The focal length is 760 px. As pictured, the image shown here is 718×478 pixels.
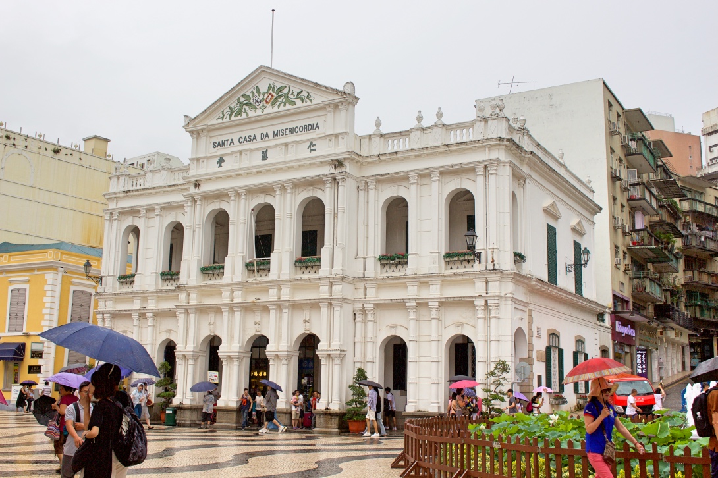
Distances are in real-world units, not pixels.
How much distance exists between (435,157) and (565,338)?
31.8ft

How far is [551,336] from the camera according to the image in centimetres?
2884

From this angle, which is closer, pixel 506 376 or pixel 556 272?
pixel 506 376

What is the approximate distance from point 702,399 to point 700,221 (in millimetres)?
54655

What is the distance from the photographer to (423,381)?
2519 cm

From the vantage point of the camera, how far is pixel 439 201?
1025 inches

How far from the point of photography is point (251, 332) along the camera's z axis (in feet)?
93.0

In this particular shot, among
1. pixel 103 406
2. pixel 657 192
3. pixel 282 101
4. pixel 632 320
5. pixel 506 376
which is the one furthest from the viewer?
pixel 657 192

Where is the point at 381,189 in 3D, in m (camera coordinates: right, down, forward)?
(0.82, -1.78, 27.47)

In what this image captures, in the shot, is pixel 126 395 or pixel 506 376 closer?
pixel 126 395

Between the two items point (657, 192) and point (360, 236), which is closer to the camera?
point (360, 236)

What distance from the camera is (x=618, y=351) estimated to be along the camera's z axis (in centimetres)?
3884

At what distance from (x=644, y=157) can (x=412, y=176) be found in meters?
23.8

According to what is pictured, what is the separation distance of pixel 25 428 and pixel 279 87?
1492 centimetres

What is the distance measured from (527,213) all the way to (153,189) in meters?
16.2

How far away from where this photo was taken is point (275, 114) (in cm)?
2909

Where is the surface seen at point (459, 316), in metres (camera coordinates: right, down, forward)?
(3.35, 2.58, 25.31)

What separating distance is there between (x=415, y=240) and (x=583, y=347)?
1072 centimetres

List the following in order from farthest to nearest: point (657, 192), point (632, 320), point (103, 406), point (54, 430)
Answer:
point (657, 192) → point (632, 320) → point (54, 430) → point (103, 406)

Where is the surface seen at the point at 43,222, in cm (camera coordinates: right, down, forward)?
(-1922, -102, 4631)

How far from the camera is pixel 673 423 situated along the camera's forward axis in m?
11.5

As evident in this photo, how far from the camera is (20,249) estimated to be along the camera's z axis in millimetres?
41344

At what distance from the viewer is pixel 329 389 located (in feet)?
85.5
